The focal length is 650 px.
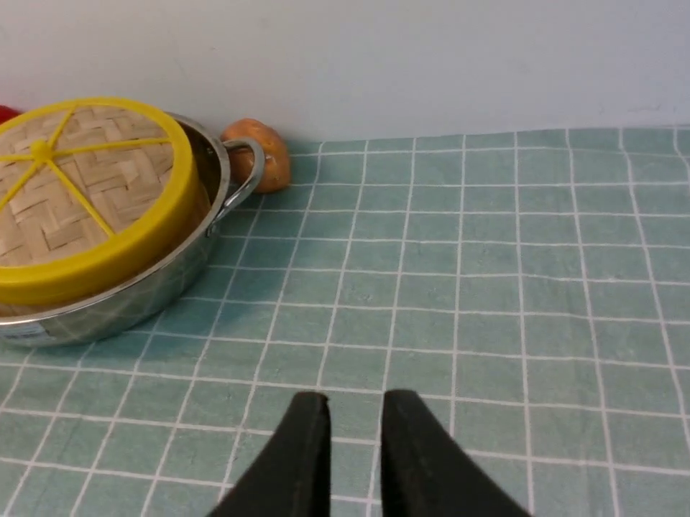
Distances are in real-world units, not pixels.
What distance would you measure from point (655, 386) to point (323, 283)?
25.5 cm

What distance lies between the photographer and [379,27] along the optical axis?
0.594 meters

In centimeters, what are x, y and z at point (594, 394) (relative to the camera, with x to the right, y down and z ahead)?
(16.3, 9.0, 43.2)

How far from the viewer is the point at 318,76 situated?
2.100 feet

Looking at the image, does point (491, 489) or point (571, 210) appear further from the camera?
point (571, 210)

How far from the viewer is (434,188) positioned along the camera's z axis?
612 mm

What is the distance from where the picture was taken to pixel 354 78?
0.635 meters

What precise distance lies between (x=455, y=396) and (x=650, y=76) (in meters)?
0.355

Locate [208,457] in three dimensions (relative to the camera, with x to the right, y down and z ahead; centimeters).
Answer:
(-9.2, 13.5, 43.8)

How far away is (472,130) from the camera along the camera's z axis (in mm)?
660

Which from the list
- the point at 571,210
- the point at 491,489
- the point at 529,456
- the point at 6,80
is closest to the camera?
the point at 491,489

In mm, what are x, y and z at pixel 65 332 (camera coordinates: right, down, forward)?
(-210, 56, 488)

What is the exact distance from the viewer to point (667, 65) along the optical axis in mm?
583

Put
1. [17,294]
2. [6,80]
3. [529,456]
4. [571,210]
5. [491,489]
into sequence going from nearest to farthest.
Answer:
[491,489], [529,456], [17,294], [571,210], [6,80]

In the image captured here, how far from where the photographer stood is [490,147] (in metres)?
0.644

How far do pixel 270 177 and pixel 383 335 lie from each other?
207 millimetres

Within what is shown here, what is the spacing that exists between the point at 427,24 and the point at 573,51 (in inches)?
5.15

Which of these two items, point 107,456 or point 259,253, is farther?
point 259,253

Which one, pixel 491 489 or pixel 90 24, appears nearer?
pixel 491 489

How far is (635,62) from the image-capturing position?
585 mm

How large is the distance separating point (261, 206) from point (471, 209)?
7.84 inches

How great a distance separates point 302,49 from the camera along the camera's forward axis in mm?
621

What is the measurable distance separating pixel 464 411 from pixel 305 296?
16.5cm
